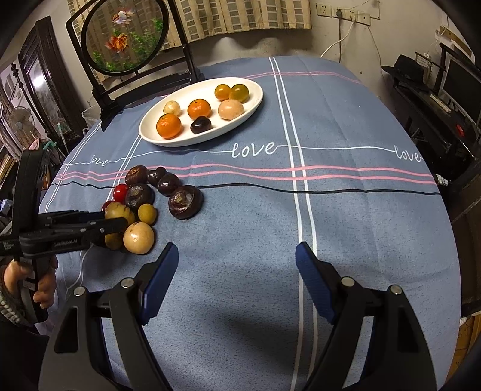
Side to side, the width of the dark fruit seen at (186, 201) is about 44 millimetres.
Measured point to point, the dark fruit seen at (186, 201) and the white plate seen at (203, 90) are 324 millimetres apart.
